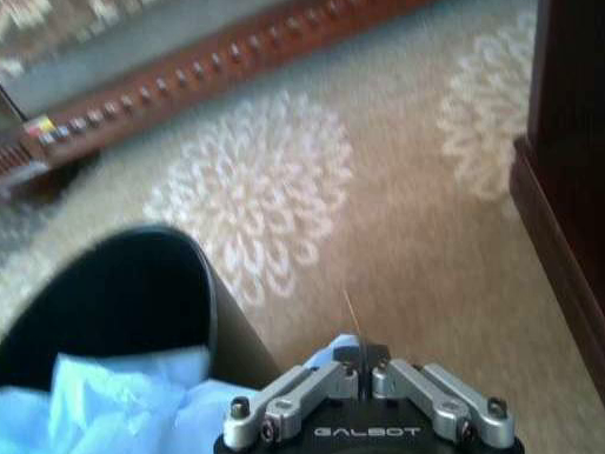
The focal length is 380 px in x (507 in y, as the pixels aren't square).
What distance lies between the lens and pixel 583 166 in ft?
1.40

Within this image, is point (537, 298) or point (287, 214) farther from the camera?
point (287, 214)

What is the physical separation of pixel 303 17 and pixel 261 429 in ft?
2.25

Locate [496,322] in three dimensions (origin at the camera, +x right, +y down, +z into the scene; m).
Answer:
(0.239, 0.089, 0.455)

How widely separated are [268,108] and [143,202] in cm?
30.7

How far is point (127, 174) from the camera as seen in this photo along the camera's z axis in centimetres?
92.0

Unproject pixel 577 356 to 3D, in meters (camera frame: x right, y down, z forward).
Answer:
(0.310, 0.110, 0.406)

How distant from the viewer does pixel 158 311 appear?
0.41m

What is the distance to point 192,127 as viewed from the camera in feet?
3.04

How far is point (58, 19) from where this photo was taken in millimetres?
631

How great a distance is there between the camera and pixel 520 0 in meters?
0.74

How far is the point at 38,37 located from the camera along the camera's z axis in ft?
2.13

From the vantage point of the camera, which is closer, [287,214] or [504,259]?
[504,259]

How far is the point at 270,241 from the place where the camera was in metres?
0.66

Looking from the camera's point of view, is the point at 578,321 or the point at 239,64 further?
the point at 239,64

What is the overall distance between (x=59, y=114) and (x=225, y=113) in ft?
1.07

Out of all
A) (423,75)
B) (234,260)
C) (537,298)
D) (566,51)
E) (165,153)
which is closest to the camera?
(566,51)

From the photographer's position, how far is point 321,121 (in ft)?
2.53

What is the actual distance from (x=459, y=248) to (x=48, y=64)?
77.4cm

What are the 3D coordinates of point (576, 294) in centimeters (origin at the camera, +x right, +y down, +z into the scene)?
(29.9, 5.5, 39.4)

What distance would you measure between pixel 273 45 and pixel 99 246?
1.613 ft

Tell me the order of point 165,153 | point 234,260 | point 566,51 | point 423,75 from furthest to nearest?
point 165,153
point 423,75
point 234,260
point 566,51

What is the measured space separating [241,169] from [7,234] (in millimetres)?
613
